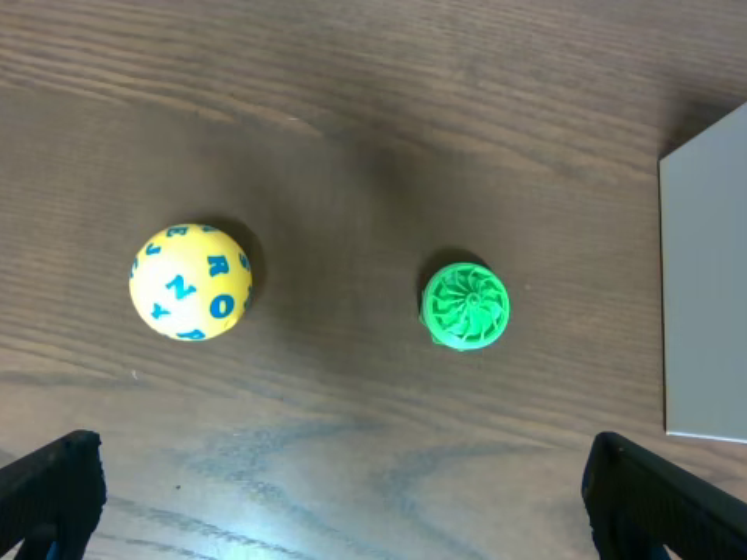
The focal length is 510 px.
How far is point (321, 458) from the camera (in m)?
0.300
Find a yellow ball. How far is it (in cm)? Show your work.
Location: (189, 277)
Edges: (129, 282), (251, 282)
Span in pixels = 251 − 129 = 122 px
Physical span ≈ 6.3 cm
Distance = focal length × physical span ÷ span in pixels = 510 × 6.3 ÷ 122 = 26.3 cm
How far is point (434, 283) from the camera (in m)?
0.301
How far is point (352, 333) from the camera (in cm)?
31.7
